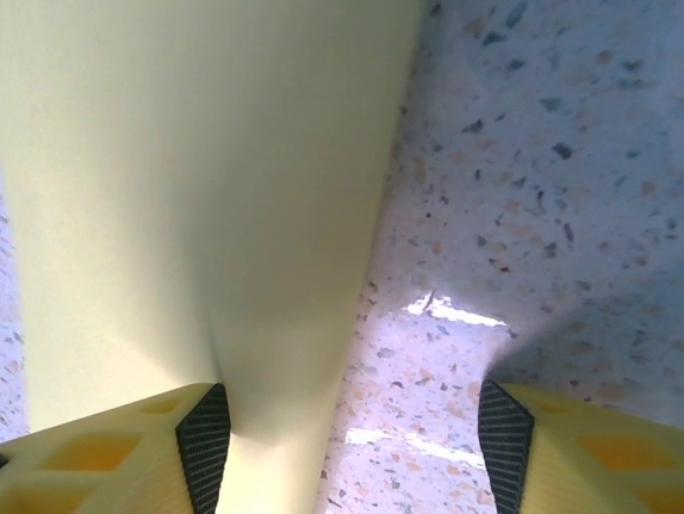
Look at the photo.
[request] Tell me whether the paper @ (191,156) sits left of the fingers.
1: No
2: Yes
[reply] 2: Yes
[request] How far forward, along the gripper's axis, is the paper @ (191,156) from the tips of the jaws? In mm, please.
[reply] 20 mm
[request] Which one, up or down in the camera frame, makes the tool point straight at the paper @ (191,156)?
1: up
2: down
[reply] 1: up
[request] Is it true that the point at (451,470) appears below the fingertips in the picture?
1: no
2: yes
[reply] 2: yes
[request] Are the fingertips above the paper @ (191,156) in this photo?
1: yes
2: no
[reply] 2: no
